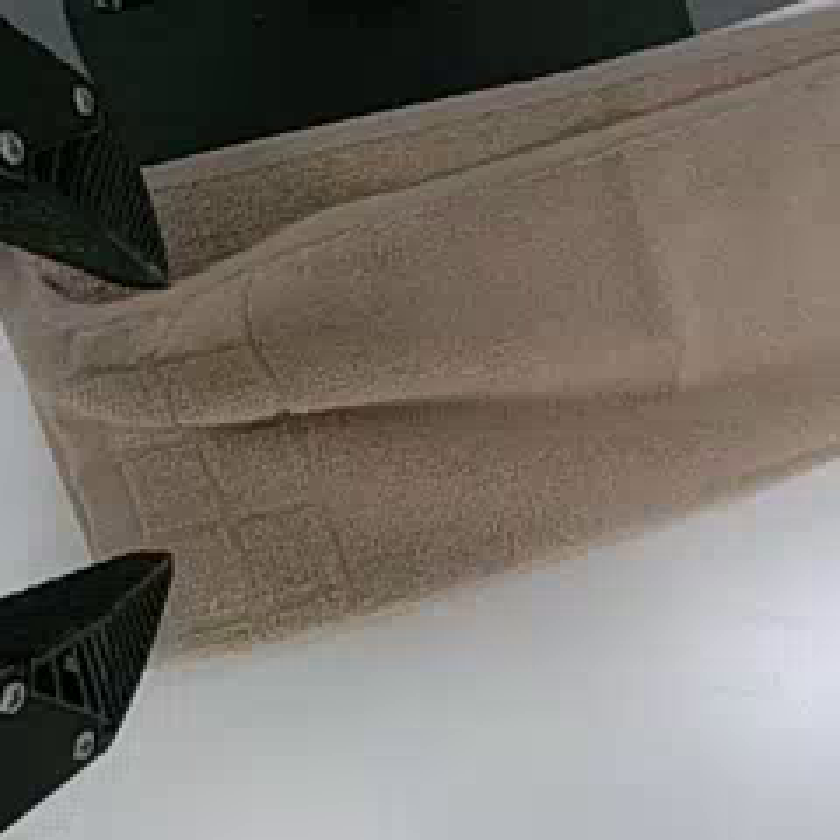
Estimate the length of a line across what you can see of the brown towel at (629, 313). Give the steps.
Real span ≈ 16.5 cm
Endpoints: (567, 80), (681, 509)
Span in pixels = sqrt((681 - 567)^2 + (509 - 80)^2) = 444 px
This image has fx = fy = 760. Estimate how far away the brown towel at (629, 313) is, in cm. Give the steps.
Depth = focal length * real span / span in pixels = 760 * 16.5 / 444 = 28.2 cm
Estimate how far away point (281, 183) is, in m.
0.251
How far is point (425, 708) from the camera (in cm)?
27.6
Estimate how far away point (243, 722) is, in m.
0.260
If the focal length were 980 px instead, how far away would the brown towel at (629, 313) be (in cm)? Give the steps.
Depth = focal length * real span / span in pixels = 980 * 16.5 / 444 = 36.4 cm
